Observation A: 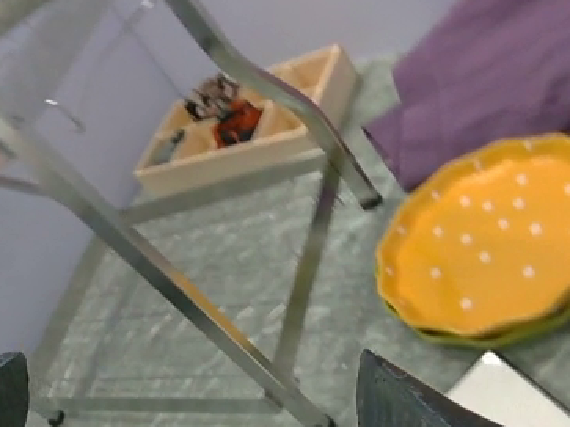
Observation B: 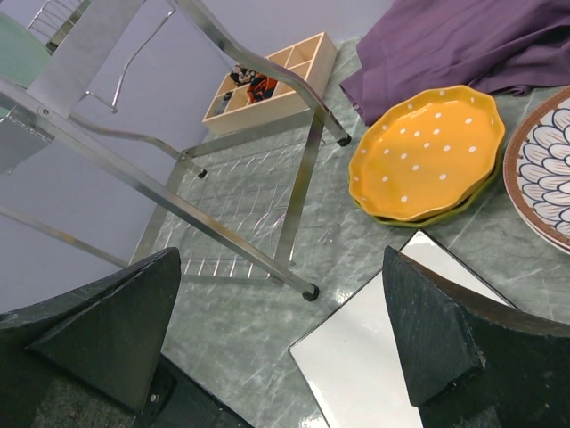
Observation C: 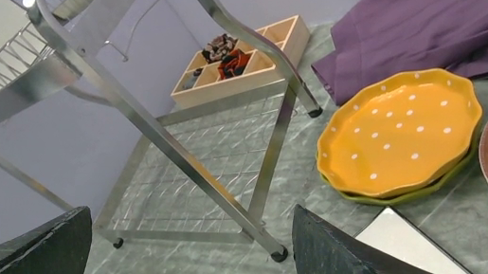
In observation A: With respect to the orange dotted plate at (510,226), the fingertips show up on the left side of the frame.
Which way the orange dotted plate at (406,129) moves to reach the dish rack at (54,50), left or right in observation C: left.
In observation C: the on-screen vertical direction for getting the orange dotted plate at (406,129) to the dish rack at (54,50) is up
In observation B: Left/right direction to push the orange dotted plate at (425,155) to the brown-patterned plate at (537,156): right.
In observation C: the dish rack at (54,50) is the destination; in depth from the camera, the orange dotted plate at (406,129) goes closer
